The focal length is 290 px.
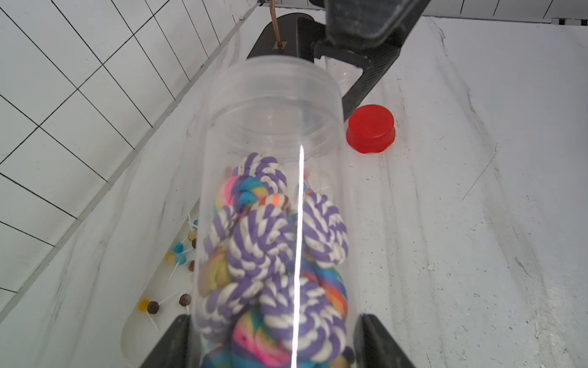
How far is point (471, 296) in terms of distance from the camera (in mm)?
328

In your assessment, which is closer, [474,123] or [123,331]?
[123,331]

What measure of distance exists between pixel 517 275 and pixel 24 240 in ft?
2.18

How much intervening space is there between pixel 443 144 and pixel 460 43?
8.43 inches

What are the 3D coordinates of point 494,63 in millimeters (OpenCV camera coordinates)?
(320, -183, 478)

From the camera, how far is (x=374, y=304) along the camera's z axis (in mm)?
337

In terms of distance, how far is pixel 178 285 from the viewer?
1.228 ft

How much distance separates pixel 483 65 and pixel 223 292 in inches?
22.04

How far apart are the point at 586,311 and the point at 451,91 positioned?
0.982 ft

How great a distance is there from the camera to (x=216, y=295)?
73 mm

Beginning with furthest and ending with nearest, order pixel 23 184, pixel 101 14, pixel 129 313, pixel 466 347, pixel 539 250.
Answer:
pixel 101 14, pixel 23 184, pixel 129 313, pixel 539 250, pixel 466 347

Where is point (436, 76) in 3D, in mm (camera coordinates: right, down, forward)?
(233, -167, 484)

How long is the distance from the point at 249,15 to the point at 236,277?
738 mm

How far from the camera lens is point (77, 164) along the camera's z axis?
0.46 metres

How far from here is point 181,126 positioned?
1.720ft

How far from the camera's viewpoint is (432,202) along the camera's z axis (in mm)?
383

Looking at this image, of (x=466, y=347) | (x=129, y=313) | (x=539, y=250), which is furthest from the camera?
(x=129, y=313)

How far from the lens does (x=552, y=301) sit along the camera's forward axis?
0.32 m

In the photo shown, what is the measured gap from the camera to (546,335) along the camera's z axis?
30.4 centimetres

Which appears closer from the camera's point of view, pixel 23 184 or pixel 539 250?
pixel 539 250

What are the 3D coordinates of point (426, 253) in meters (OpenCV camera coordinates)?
(0.153, 0.074, 0.356)

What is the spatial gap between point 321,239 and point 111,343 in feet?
1.32

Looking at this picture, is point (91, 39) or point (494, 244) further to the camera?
point (91, 39)
